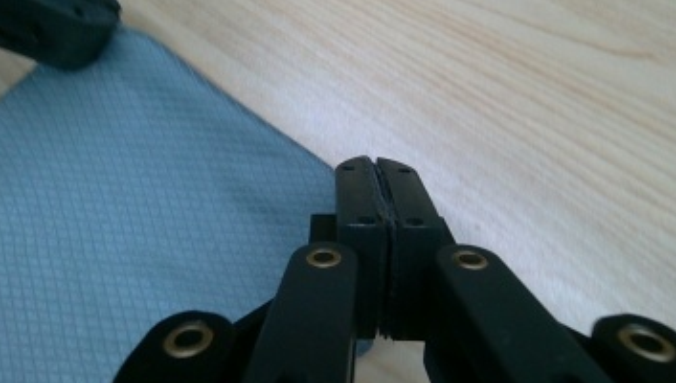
> Say the depth of the cloth located at (x=127, y=238). Measure in centimeters.
about 11.0 cm
> Say the depth of point (x=502, y=104). Measure in centimeters.
about 14.5 cm
> Say the depth of point (x=479, y=81). Measure in centimeters.
about 14.9 cm
